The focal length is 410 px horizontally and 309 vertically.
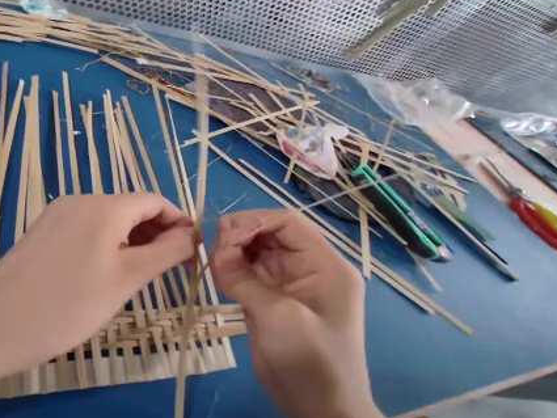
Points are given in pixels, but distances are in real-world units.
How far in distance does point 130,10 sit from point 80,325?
552mm

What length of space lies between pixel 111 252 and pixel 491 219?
2.119ft

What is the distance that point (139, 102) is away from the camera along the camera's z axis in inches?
15.55

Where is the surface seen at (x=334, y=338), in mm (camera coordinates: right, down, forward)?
(18, 68, 196)

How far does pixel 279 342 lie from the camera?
190 mm

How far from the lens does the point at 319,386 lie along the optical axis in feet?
0.635

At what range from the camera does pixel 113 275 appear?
152 mm

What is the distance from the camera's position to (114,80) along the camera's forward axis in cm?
40.1

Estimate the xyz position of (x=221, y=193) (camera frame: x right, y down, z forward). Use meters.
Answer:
(-0.052, -0.019, 0.392)

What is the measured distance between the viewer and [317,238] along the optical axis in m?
0.217

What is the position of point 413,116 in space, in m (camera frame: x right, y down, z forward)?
(0.231, -0.231, 0.867)

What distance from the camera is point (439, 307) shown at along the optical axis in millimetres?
474

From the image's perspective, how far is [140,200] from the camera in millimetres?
175

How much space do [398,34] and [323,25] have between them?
0.536ft

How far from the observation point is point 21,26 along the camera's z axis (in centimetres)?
35.8

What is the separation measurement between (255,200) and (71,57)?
0.281 meters

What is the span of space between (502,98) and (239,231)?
4.804 feet
